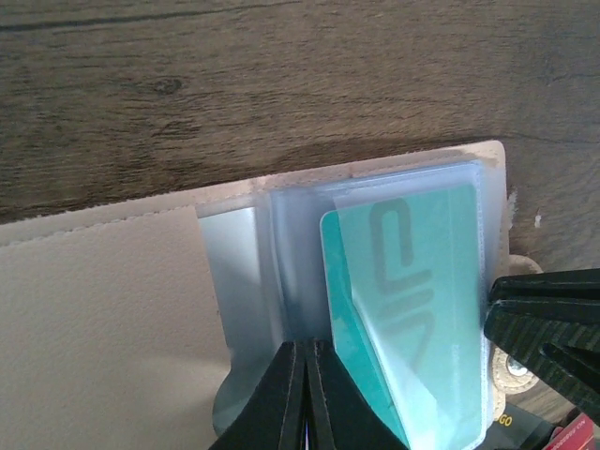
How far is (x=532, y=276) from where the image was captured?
112 mm

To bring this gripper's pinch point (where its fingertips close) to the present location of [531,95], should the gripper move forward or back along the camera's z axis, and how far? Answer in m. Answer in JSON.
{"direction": "forward", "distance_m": 0.030}

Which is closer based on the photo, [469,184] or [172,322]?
[172,322]

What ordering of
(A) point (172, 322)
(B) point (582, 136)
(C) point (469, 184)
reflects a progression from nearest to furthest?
(A) point (172, 322) → (C) point (469, 184) → (B) point (582, 136)

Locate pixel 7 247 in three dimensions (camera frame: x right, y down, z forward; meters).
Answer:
(-0.057, 0.004, 0.070)

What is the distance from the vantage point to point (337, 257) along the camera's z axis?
0.088 meters

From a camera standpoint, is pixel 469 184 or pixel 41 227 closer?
pixel 41 227

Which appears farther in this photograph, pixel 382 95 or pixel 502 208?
pixel 502 208

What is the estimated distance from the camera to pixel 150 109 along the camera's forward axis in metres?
0.079

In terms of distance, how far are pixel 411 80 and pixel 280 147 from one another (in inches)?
1.76

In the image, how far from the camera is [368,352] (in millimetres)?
95

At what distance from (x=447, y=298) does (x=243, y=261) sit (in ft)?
0.197

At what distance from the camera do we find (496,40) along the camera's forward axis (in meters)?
0.115

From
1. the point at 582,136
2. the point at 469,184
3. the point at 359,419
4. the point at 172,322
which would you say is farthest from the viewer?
the point at 582,136

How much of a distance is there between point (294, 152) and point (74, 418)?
77 millimetres

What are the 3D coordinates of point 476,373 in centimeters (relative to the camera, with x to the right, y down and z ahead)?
(5.4, 4.6, 11.4)

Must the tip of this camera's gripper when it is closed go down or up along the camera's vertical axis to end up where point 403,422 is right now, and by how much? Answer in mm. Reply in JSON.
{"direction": "down", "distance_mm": 21}

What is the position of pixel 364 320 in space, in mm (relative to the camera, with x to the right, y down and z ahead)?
(15, 23, 93)

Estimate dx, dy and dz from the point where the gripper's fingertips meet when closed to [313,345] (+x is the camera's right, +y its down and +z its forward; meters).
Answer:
(0.002, -0.006, -0.006)

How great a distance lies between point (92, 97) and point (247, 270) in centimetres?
4.9

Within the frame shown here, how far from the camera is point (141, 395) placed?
0.081 meters

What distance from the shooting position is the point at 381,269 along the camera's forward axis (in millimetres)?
94

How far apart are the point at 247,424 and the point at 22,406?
1.97 inches

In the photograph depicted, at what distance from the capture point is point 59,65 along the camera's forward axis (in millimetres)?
71

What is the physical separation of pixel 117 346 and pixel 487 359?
108 mm

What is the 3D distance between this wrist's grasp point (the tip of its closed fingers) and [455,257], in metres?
0.051

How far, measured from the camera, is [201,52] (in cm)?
8.1
